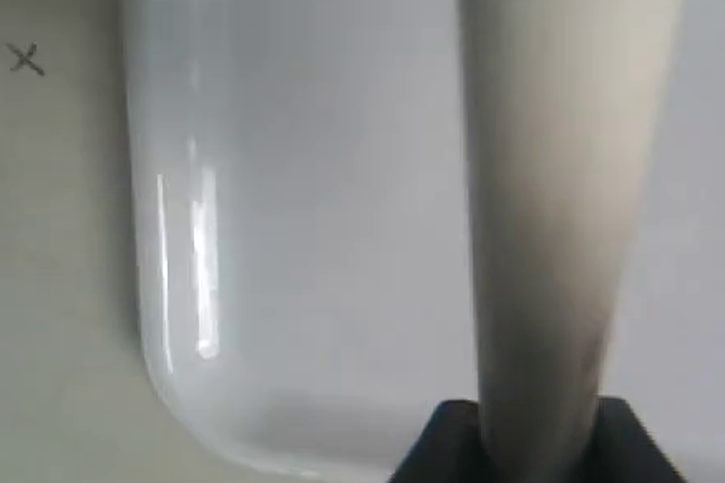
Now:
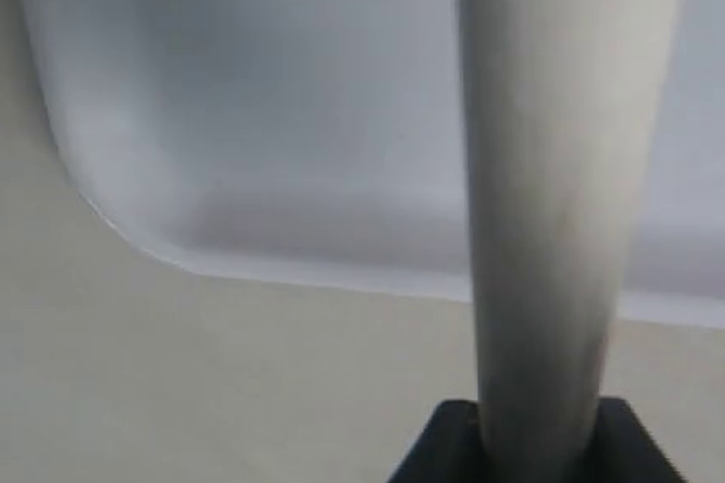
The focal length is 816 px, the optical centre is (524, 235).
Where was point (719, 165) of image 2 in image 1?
out of view
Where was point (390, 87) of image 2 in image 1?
[456, 323]
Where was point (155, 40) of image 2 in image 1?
[250, 269]
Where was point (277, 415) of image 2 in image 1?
out of view
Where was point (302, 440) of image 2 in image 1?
out of view
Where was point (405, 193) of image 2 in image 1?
hidden
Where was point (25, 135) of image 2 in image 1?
[109, 333]
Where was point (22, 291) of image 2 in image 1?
[78, 465]
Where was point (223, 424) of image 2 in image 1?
out of view
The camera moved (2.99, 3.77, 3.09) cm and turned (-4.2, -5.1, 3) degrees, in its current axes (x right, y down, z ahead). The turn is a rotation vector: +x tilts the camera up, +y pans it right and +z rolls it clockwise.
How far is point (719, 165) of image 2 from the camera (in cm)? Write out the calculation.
In image 1: out of view, so can't triangulate
Depth by eye ≈ 16.2 cm
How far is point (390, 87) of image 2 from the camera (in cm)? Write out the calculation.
In image 1: (456, 323)
Lens distortion: small
Without the rotation = (456, 323) rotated by (4.2, 5.1, -3) degrees = (532, 264)
Shift in y = 264 - 87 = 177 px
Pixels from centre = 264 - 235 = 29 px
Depth = (focal length × move down - pixels from centre × move ahead) / shift = (816 × 3.77 - 29 × 3.09) / 177 = (3076.32 - 89.61) / 177 = 2986.71 / 177 = 16.9 cm
